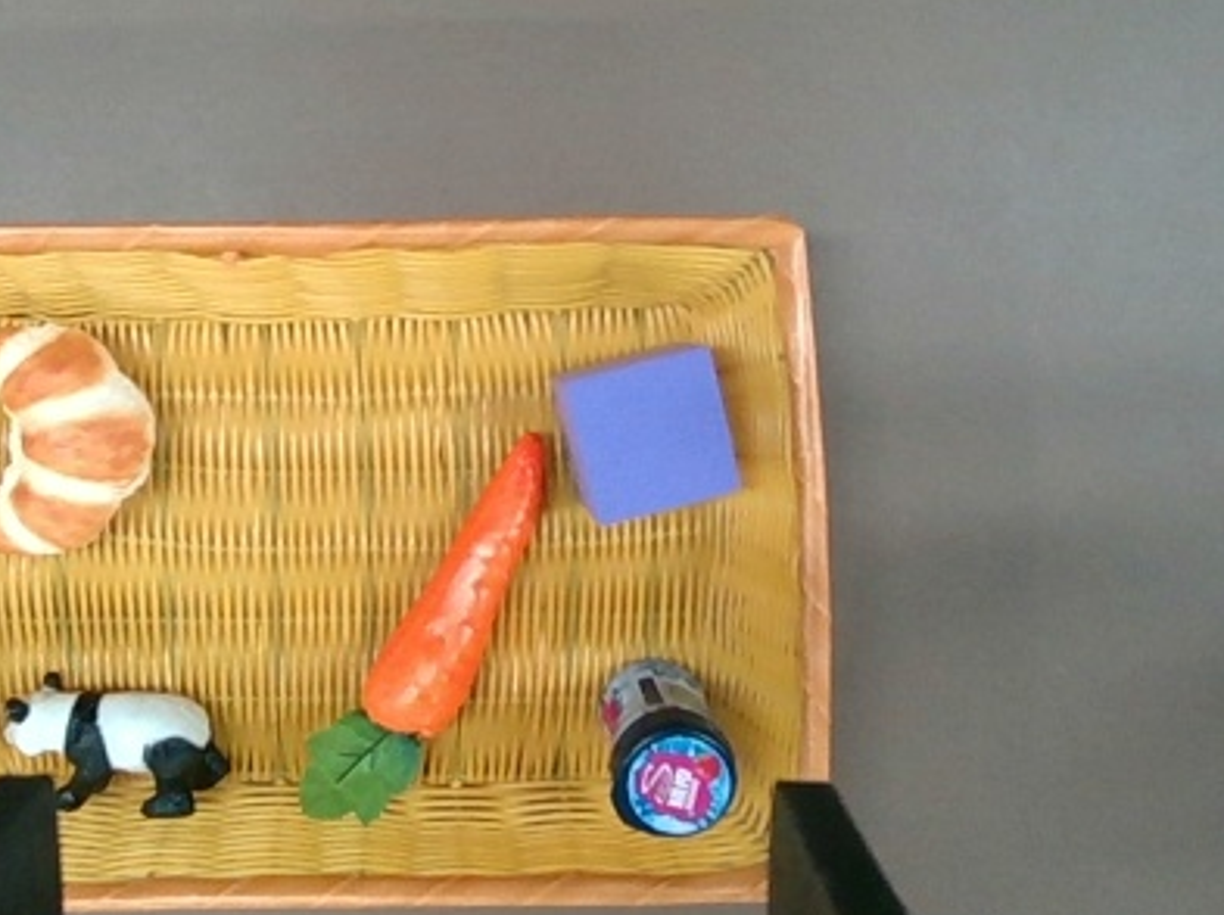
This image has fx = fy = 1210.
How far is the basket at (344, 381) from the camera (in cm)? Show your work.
Real size ≈ 27.7 cm
Edge pixels: (324, 229), (334, 904)
Apparent size = √((334 − 324)² + (904 − 229)²) = 675 px
Distance from the camera = focal length × real size / apparent size = 1210 × 27.7 / 675 = 49.7 cm
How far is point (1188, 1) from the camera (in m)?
0.55
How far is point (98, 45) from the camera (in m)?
0.54
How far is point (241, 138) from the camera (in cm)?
54.3
